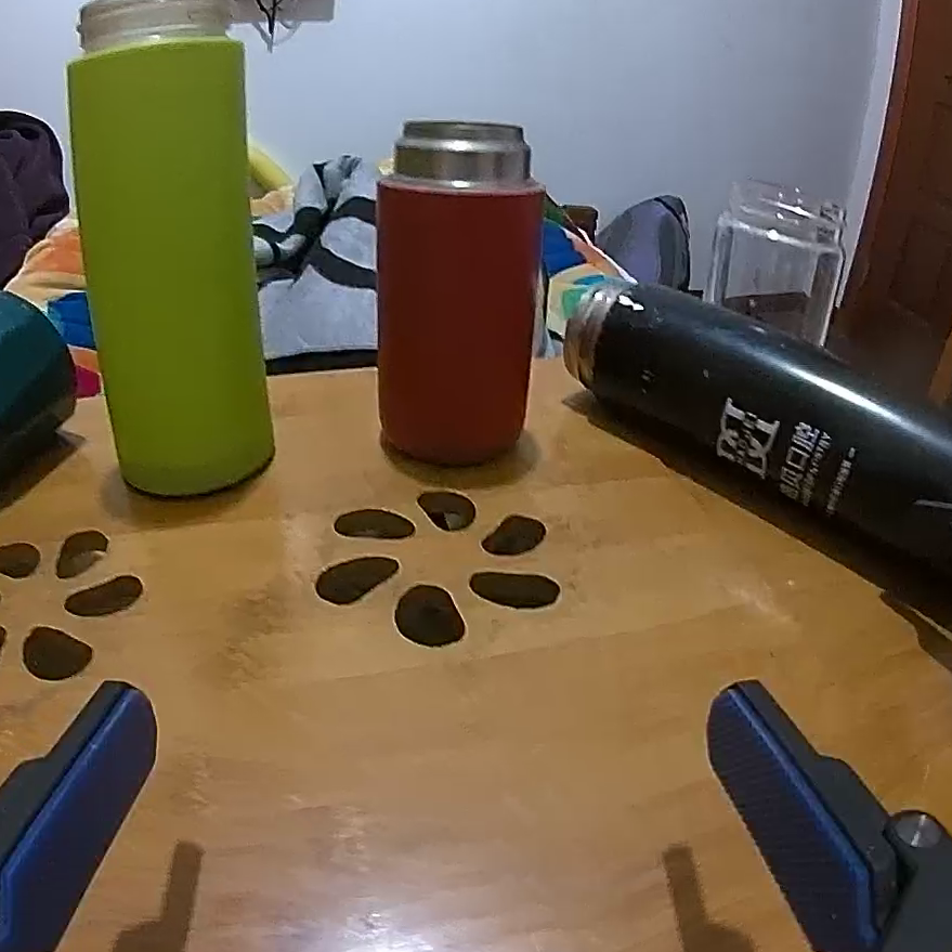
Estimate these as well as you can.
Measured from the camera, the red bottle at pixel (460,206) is 20.1 cm away.
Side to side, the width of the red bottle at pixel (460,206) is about 5.9 cm.
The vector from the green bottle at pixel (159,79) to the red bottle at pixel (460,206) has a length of 10.4 cm.
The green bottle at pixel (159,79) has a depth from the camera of 15.7 cm.
